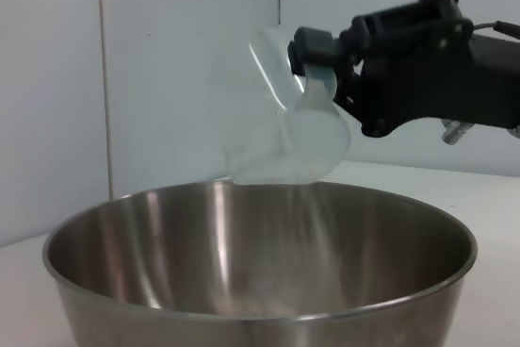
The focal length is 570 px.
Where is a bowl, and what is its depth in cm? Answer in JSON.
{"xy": [255, 280], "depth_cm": 38.1}
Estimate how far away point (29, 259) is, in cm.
53.0
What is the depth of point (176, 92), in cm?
76.0
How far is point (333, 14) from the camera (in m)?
0.89
